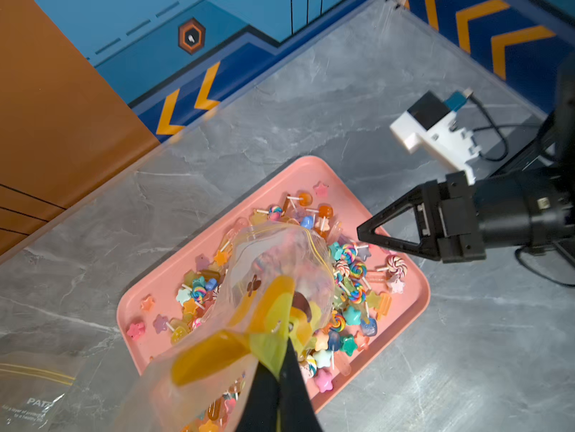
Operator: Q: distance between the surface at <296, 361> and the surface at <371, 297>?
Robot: Roughly 0.283 metres.
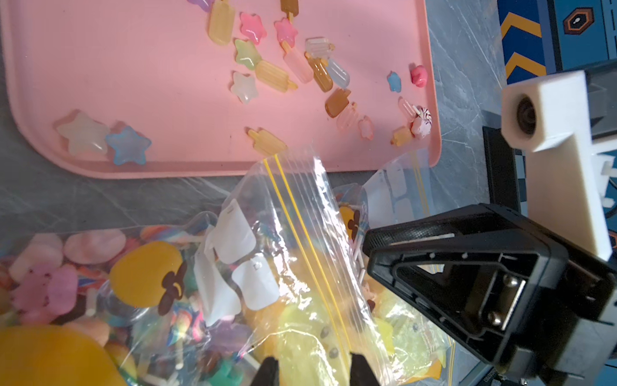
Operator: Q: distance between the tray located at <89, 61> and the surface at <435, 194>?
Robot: Roughly 0.354 metres.
